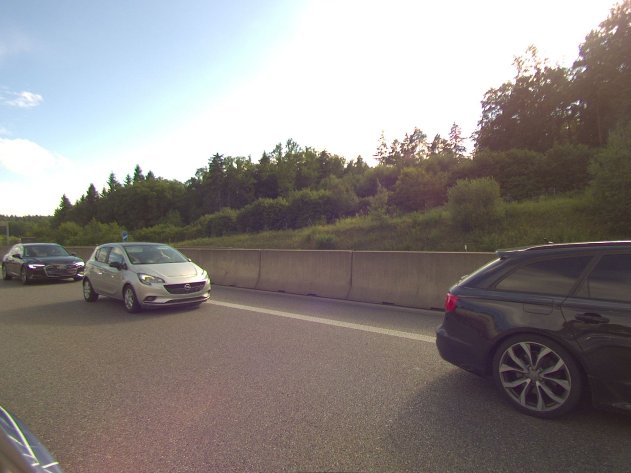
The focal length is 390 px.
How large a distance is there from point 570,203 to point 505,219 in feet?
14.4

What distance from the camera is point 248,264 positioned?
12.2m

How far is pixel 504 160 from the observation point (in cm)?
3665

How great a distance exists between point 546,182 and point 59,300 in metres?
37.1

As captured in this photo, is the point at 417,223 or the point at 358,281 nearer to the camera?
the point at 358,281

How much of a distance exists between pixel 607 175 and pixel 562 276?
26541 mm

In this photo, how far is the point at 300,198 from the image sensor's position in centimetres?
5379

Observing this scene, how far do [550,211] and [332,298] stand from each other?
24.8m

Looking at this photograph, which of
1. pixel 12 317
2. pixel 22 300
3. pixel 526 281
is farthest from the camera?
pixel 22 300

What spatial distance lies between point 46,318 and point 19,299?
3737 mm

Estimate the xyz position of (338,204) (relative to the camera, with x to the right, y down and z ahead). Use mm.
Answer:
(2953, -4039, 50481)

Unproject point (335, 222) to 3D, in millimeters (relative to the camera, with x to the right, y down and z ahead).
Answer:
(2679, -1764, 50949)

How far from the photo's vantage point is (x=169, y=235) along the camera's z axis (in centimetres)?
7566

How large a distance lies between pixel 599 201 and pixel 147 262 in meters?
26.6

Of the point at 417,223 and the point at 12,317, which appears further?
the point at 417,223

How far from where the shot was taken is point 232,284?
12539 mm

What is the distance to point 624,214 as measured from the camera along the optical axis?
22.7 metres

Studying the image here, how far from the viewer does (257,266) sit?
11991 millimetres

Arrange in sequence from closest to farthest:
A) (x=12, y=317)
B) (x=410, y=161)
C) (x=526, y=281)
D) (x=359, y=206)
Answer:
(x=526, y=281), (x=12, y=317), (x=359, y=206), (x=410, y=161)

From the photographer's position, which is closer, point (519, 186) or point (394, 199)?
point (519, 186)

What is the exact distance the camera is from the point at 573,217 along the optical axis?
26.4 metres

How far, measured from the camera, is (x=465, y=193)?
29.7 metres

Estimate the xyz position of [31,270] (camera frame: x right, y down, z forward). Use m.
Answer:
(-10.05, 1.18, 14.33)
